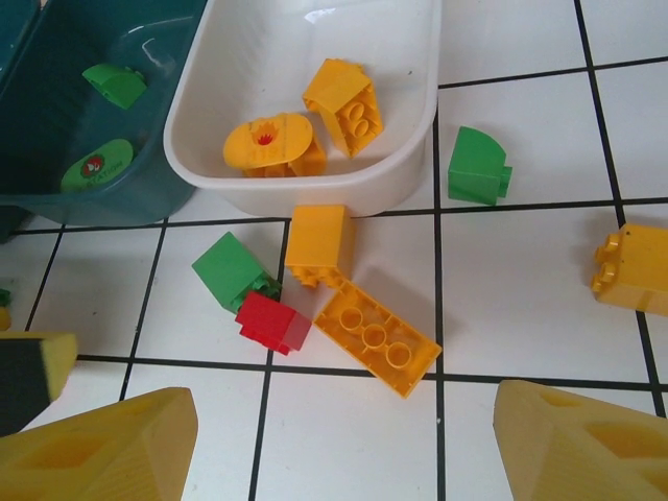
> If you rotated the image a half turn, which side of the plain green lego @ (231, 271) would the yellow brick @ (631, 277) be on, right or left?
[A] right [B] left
B
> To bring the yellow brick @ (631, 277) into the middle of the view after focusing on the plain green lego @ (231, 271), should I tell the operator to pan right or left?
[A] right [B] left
A
